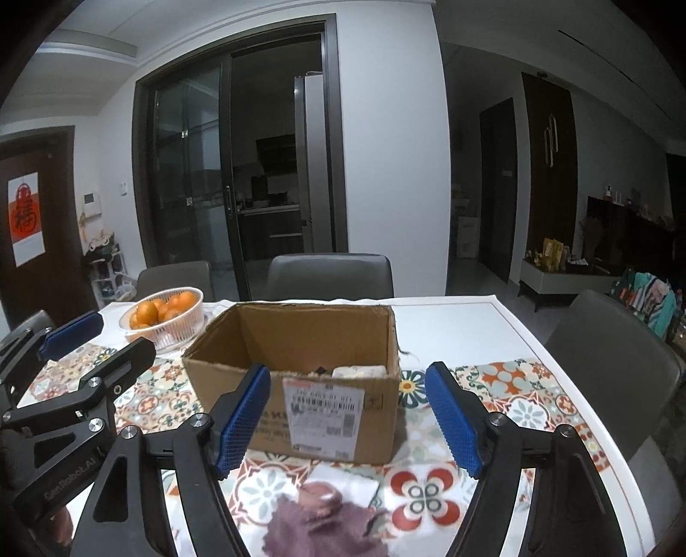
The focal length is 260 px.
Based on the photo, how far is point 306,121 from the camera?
1387mm

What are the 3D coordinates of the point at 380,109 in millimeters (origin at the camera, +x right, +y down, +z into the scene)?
(181, -996, 1161)

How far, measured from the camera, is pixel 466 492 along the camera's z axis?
0.726 ft

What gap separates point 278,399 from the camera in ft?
0.777

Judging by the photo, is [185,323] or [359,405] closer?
[359,405]

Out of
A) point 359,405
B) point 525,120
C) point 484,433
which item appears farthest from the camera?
point 525,120

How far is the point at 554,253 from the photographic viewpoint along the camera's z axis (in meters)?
1.814

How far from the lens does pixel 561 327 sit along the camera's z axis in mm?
469

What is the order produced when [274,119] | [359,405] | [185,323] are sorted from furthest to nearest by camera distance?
[274,119], [185,323], [359,405]

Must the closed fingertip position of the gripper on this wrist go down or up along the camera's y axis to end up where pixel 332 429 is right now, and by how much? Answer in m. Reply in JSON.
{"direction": "down", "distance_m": 0.101}

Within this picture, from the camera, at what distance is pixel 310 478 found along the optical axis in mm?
257

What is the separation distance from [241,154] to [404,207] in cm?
295.3

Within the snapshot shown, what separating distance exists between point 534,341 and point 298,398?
508 millimetres

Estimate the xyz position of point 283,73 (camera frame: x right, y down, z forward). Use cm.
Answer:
(-76.6, -267.2, 228.0)

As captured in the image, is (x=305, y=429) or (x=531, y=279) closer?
(x=305, y=429)

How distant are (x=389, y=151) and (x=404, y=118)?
21.8 centimetres

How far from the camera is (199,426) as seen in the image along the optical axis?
6.9 cm

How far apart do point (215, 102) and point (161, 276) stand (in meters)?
1.310

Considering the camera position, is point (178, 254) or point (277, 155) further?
point (277, 155)

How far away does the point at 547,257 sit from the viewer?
1.866 metres

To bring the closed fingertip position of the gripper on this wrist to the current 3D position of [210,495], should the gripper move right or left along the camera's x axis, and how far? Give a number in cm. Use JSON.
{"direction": "left", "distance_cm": 3.6}

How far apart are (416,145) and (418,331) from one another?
3.721ft

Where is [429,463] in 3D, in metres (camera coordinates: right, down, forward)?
(0.103, 0.209, 0.269)

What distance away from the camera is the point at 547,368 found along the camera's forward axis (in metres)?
0.388

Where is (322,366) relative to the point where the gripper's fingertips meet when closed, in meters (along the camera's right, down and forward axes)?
(-0.038, 0.071, 0.262)

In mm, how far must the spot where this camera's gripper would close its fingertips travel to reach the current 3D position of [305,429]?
170

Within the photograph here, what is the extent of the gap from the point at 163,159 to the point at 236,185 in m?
2.087
